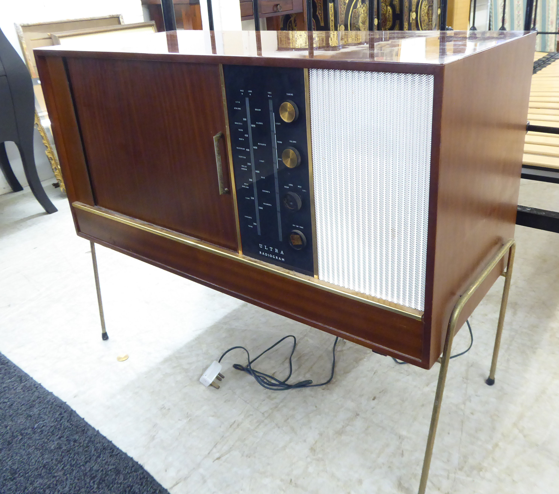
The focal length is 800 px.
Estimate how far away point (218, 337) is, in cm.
233.4
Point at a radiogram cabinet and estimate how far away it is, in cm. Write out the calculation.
Position in the image: (303, 168)
Opposite edges: (55, 135), (514, 195)
Apparent size = sqrt((514 - 55)^2 + (195 - 135)^2) = 463 px
Actual size: about 88.1 cm
Depth = focal length * actual size / apparent size = 800 * 88.1 / 463 = 152.2 cm
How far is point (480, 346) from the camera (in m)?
2.19
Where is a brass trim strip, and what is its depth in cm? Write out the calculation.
Position in the image: (248, 260)
Opposite edges: (72, 204), (418, 316)
Apparent size = sqrt((418 - 72)^2 + (316 - 204)^2) = 364 px
Actual size: about 75.1 cm
Depth = focal length * actual size / apparent size = 800 * 75.1 / 364 = 165.1 cm
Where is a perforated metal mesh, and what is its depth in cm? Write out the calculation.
Position in the image: (373, 180)
Opposite edges: (366, 72), (379, 297)
Apparent size = sqrt((379 - 366)^2 + (297 - 72)^2) = 225 px
Actual size: about 39.2 cm
Depth = focal length * actual size / apparent size = 800 * 39.2 / 225 = 139.4 cm
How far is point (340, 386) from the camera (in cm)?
206.7
